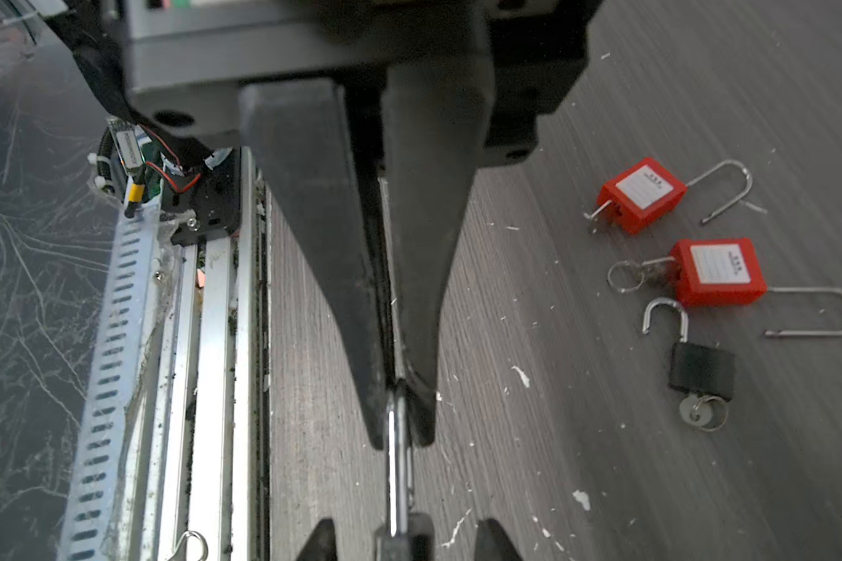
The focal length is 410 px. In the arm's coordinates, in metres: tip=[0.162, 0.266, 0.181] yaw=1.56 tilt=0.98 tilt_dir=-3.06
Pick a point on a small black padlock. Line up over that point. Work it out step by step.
Small black padlock: at (701, 370)
Going straight down, the gripper lands at: (404, 538)
Error right in the picture: about 0.162 m
Error up in the picture: about 0.086 m
Picture right, in the arm's axes = (cos(yaw), sin(yaw)) = (cos(1.56), sin(1.56)) = (0.011, 1.000)
Picture up, in the arm's axes = (-sin(yaw), cos(yaw)) = (-1.000, 0.011)
Move = error right * picture right + error up * picture up = 0.162 * (0.011, 1.000) + 0.086 * (-1.000, 0.011) = (-0.084, 0.163) m
Goal = tip + move = (0.162, 0.266) + (-0.084, 0.163) = (0.078, 0.429) m
Distance to move = sqrt((-0.084)^2 + 0.163^2) = 0.183 m
Lined up before moving (within 0.02 m)? 0.183 >= 0.02, so no
